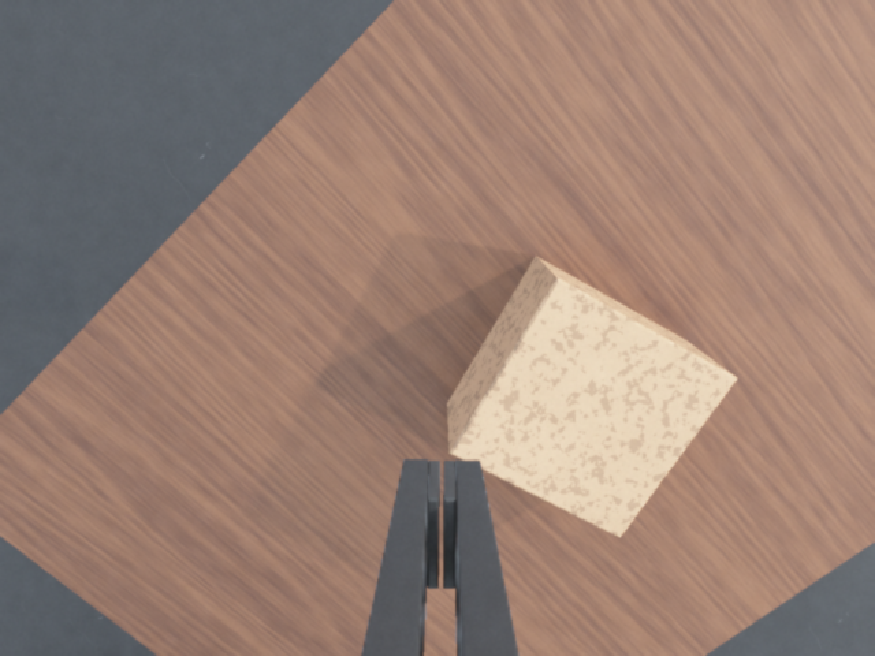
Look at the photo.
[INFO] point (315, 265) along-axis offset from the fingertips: 4.5 inches
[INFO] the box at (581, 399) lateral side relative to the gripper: Right
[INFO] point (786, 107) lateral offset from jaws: Right by 4.8 inches
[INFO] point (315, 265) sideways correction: Left by 1.9 inches
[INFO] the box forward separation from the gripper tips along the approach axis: 2.8 inches
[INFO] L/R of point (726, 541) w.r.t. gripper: Right
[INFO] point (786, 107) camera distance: 8.4 inches
